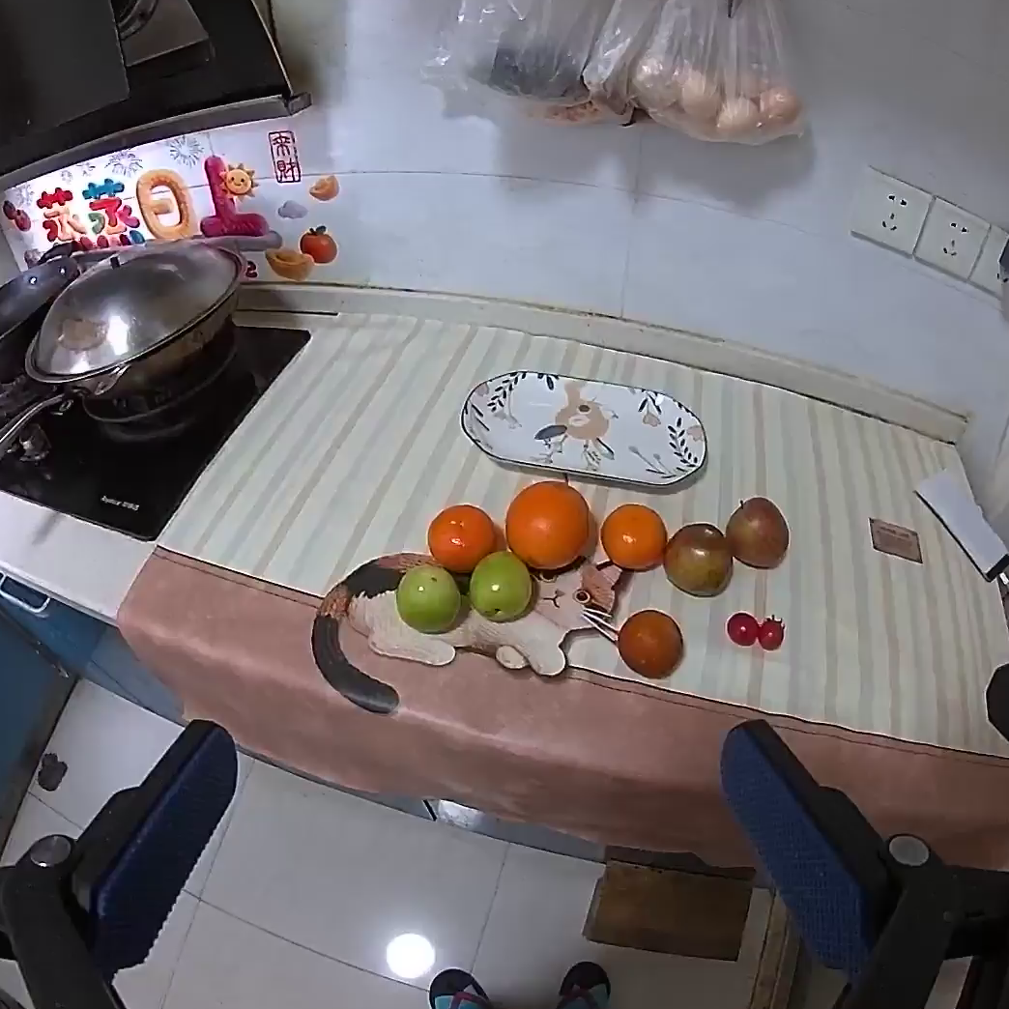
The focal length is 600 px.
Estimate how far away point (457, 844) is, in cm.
111.7
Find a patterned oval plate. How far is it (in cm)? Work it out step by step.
Position in the image: (533, 419)
Opposite edges: (463, 407), (705, 448)
Size in pixels = √((705 - 463)² + (448 - 407)²) = 245 px
True size ≈ 28.3 cm
Depth = focal length × true size / size in pixels = 600 × 28.3 / 245 = 69.3 cm
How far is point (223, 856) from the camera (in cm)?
109.5
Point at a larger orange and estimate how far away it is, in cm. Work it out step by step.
Position in the image: (544, 525)
Opposite edges: (548, 480), (548, 569)
Size in pixels = 569 - 480 = 89 px
True size ≈ 8.2 cm
Depth = focal length × true size / size in pixels = 600 × 8.2 / 89 = 55.3 cm
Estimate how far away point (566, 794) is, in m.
0.501
